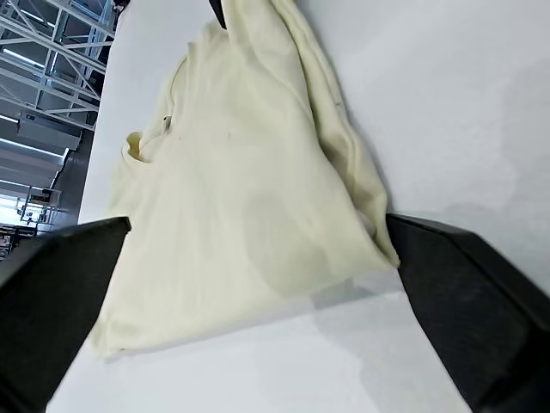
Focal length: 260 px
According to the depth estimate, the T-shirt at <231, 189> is 5.8 in from the camera.
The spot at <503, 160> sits 3.2 in from the camera.
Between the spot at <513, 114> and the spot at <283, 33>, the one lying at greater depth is the spot at <283, 33>.
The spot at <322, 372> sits 4.3 in from the camera.
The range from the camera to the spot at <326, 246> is 3.6 in.
